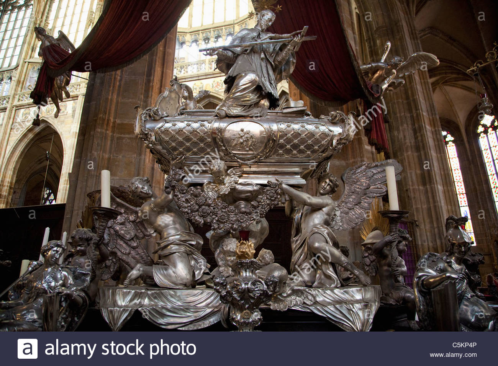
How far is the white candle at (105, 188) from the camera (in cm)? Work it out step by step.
Edges: (105, 169), (105, 207)
Actual size ≈ 25.2 cm
Apparent size = 207 - 169 = 38 px
Focal length ≈ 370 px
Depth = focal length · actual size / apparent size = 370 · 25.2 / 38 = 245.4 cm
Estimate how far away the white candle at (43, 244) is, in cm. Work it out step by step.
Edges: (48, 227), (41, 261)
Actual size ≈ 30.2 cm
Apparent size = √((48 - 41)² + (261 - 227)²) = 35 px
Depth = focal length · actual size / apparent size = 370 · 30.2 / 35 = 319.3 cm
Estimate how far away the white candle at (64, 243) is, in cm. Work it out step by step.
Edges: (65, 231), (60, 264)
Actual size ≈ 33.3 cm
Apparent size = √((65 - 60)² + (264 - 231)²) = 33 px
Depth = focal length · actual size / apparent size = 370 · 33.3 / 33 = 373.4 cm
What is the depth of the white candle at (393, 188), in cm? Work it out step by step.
Edges: (390, 165), (394, 210)
Actual size ≈ 30.5 cm
Apparent size = √((394 - 390)² + (210 - 165)²) = 45 px
Depth = focal length · actual size / apparent size = 370 · 30.5 / 45 = 250.8 cm
